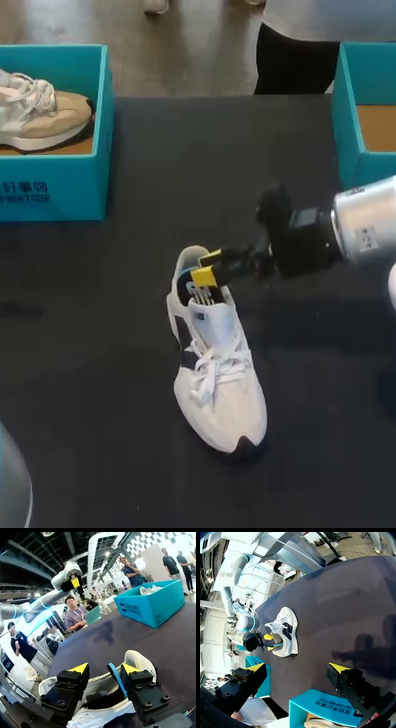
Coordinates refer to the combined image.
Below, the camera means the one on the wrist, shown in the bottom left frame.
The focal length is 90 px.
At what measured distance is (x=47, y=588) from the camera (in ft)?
17.185

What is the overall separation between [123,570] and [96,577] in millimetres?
5976

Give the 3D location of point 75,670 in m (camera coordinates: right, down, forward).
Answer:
(-0.027, 0.048, 0.093)

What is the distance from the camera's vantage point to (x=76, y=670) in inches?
3.68

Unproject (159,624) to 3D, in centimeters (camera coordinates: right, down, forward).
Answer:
(24.6, -2.6, 27.9)

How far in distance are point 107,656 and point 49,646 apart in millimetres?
3350

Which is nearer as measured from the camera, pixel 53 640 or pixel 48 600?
pixel 48 600

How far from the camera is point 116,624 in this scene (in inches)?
20.32

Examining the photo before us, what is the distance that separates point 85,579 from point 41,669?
7.419 meters

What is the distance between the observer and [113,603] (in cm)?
230.9

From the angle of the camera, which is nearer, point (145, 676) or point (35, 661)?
point (145, 676)

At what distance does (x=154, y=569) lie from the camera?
360.4 cm

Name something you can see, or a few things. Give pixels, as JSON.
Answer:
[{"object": "white tongue", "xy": [51, 686]}, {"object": "shoe", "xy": [142, 659]}]

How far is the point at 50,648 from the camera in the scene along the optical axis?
9.799ft

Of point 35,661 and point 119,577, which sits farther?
point 119,577

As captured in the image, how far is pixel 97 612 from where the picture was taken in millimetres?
1504

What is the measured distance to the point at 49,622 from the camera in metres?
3.842

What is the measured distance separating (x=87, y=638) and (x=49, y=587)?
22.601ft
